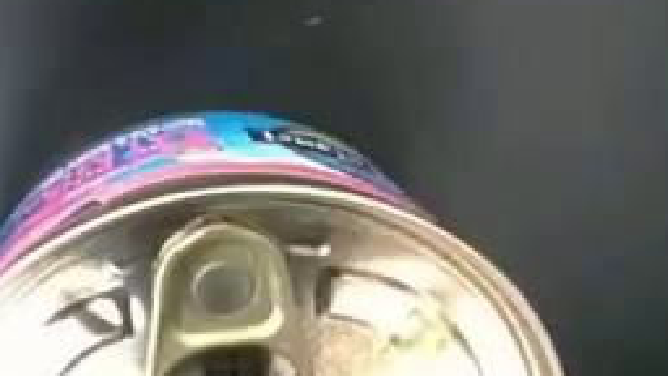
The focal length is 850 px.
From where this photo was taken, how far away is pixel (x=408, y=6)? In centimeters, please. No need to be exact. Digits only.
14

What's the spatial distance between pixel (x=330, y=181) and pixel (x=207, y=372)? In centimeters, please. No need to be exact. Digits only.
3

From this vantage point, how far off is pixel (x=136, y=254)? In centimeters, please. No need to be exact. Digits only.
10

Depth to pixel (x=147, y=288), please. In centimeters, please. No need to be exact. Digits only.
10

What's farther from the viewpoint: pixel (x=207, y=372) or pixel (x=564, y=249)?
pixel (x=564, y=249)

